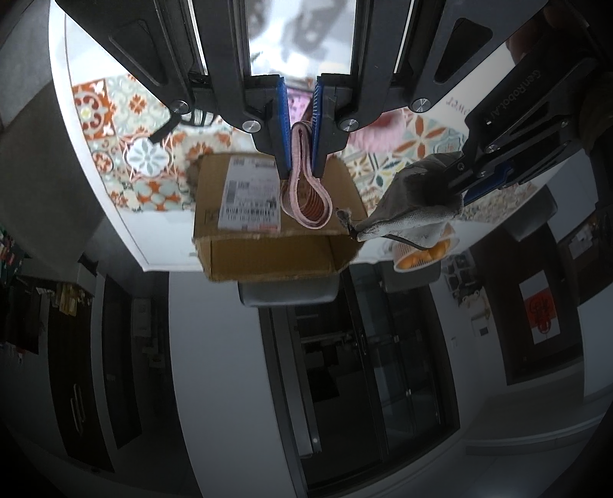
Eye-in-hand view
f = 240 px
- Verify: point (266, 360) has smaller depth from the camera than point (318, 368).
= yes
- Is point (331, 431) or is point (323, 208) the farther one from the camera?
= point (331, 431)
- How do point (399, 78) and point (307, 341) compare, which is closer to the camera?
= point (399, 78)
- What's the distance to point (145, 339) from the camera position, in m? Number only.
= 2.73
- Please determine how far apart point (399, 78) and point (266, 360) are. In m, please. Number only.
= 1.50
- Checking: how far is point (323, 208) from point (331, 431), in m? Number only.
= 3.99
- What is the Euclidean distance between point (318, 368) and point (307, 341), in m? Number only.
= 0.61
